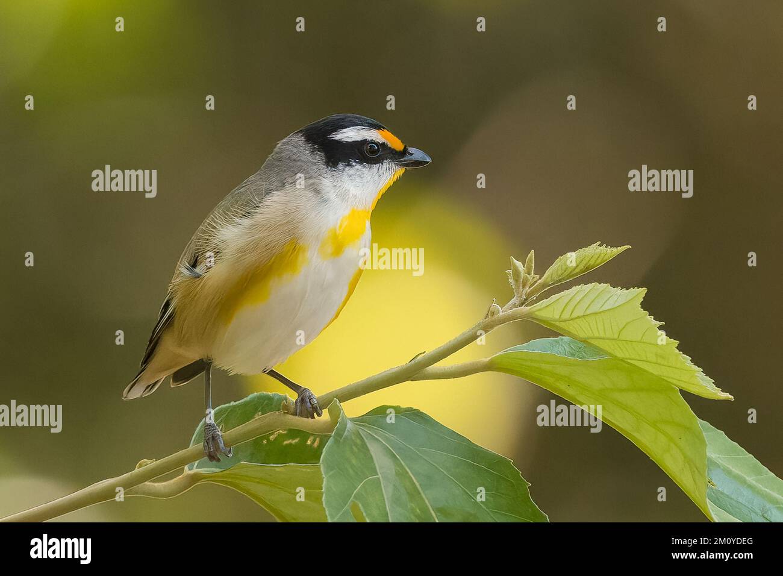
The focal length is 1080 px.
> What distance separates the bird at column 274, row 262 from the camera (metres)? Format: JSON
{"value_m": 0.292}
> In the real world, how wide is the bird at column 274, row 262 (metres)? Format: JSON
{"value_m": 0.046}
